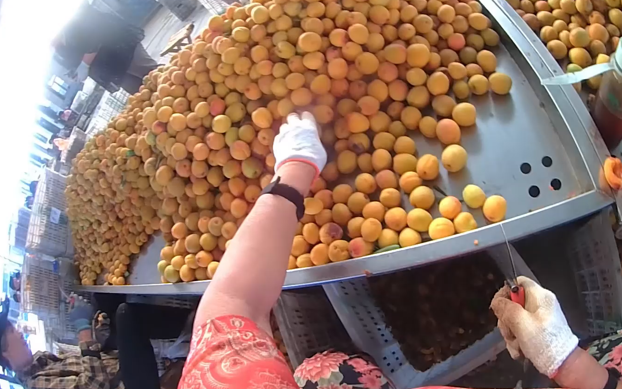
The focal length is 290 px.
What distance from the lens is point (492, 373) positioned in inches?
20.87

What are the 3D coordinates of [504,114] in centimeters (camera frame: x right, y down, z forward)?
(33.3, -14.1, 39.8)

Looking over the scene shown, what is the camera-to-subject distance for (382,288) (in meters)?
0.739

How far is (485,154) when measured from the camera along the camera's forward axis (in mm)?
396

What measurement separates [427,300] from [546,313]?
0.459 meters

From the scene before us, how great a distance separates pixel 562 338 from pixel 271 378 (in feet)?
0.925

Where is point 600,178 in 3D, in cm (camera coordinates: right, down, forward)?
(37.9, -1.8, 22.8)

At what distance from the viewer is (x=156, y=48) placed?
362.9 centimetres

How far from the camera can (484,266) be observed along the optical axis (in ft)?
1.919

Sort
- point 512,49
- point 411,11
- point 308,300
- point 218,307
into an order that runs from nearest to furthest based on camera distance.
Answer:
point 218,307 < point 512,49 < point 411,11 < point 308,300

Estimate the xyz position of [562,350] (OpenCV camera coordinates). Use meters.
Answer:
(0.242, 0.163, 0.166)

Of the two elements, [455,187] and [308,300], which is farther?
[308,300]

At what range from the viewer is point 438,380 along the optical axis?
1.408ft

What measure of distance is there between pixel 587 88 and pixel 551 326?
16.56 inches

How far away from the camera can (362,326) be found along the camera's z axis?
0.568 metres

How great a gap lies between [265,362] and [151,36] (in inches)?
225.96

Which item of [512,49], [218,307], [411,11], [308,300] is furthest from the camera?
[308,300]

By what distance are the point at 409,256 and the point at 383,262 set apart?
3.7 centimetres

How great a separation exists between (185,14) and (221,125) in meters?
4.465

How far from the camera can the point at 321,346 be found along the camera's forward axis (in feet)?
2.210

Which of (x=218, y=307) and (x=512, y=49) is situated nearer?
(x=218, y=307)

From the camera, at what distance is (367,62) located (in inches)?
18.20
